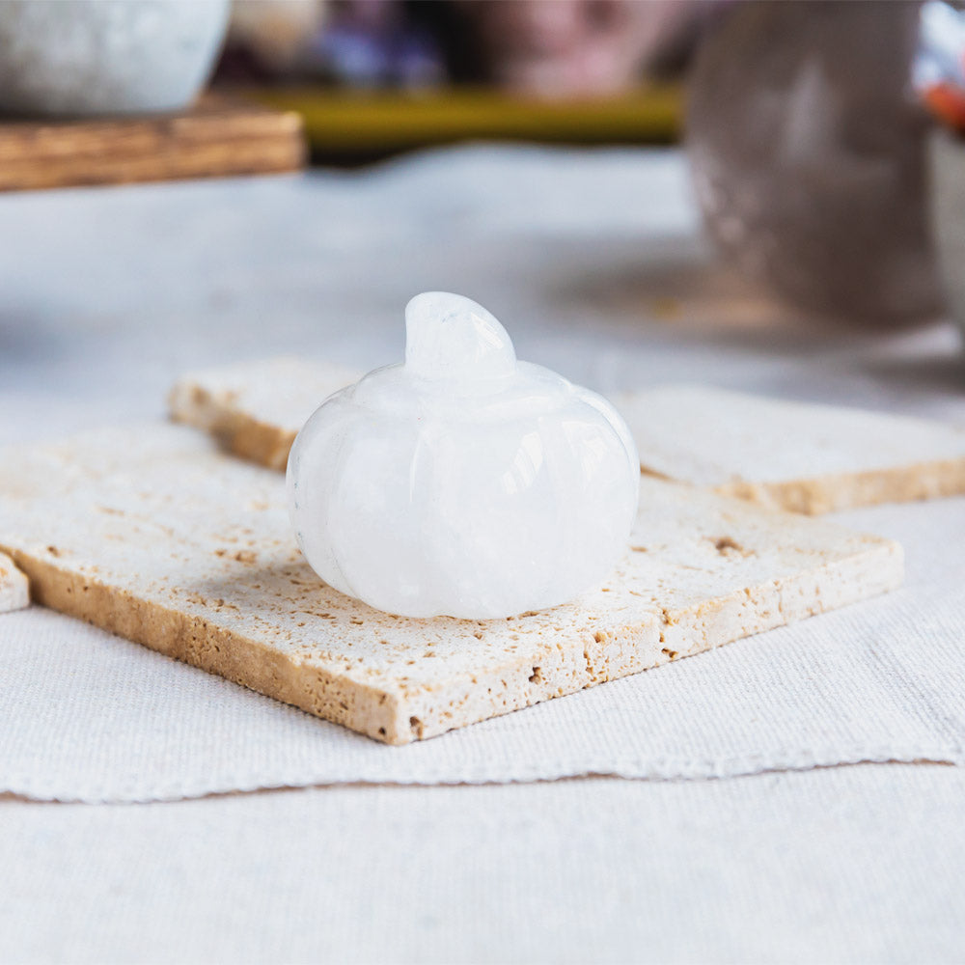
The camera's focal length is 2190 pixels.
**Edge to edge, how wide is the white crystal pumpkin seen at 461,477 (inches)? No need to be exact.**
2 inches

